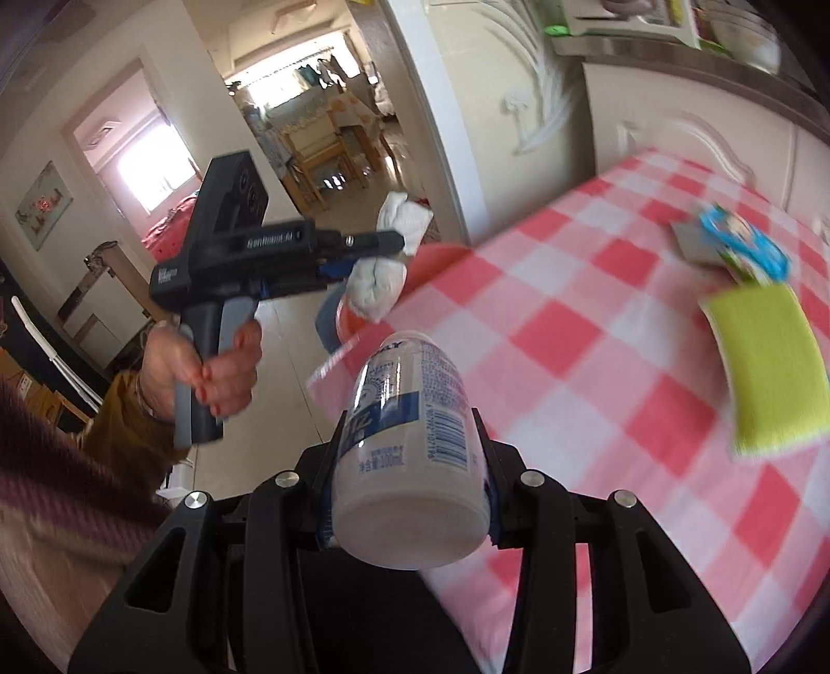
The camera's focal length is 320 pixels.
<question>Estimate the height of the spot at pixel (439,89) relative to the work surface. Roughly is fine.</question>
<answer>6 inches.</answer>
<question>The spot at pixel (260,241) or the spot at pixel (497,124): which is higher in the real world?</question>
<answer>The spot at pixel (260,241).</answer>
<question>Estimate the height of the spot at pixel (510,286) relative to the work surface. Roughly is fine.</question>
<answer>0 inches.</answer>
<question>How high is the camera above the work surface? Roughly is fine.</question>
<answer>8 inches.</answer>
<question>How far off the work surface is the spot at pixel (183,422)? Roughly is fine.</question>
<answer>3 inches.</answer>
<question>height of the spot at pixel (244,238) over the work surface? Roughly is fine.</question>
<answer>6 inches.</answer>
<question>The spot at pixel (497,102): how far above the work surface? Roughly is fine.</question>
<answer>3 inches.</answer>
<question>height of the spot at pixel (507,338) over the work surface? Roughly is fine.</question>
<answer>0 inches.</answer>
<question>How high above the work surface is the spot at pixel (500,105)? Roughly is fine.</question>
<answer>3 inches.</answer>
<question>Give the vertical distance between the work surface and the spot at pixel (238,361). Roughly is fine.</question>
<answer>4 inches.</answer>
